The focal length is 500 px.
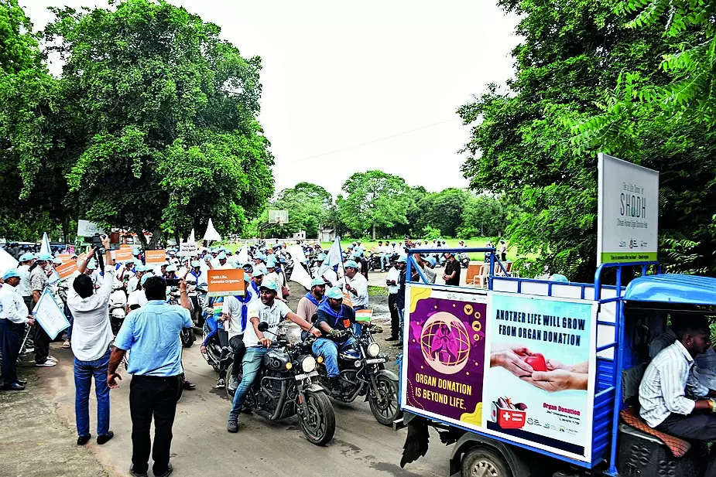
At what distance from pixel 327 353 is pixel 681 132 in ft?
17.6

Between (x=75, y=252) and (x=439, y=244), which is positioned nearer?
(x=75, y=252)

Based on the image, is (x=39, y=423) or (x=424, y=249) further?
(x=39, y=423)

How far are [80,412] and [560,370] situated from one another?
5440mm

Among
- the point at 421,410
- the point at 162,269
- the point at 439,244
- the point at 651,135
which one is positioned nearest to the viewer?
the point at 421,410

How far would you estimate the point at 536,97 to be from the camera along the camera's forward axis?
15.0m

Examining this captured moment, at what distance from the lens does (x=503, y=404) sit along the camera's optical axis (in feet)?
13.3

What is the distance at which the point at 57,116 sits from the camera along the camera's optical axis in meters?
25.7

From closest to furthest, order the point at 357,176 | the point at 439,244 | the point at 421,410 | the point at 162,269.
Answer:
the point at 421,410 < the point at 162,269 < the point at 439,244 < the point at 357,176

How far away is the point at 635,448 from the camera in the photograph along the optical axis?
3658mm

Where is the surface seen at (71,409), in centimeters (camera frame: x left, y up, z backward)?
(422, -252, -732)

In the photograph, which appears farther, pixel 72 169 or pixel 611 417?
pixel 72 169

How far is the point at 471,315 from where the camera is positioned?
168 inches

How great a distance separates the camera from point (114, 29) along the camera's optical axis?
2502 centimetres

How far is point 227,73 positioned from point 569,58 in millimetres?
21375

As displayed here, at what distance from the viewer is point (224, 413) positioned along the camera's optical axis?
7164mm

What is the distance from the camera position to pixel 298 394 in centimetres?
624

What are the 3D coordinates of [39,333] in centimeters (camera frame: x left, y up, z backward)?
(627, -187, -977)

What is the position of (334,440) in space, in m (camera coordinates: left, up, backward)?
(0.28, -2.48, -6.09)

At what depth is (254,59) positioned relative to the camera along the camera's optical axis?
101 ft

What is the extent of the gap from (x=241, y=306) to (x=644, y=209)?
589 centimetres

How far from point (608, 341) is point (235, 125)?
91.3 feet

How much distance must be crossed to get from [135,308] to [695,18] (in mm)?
9236
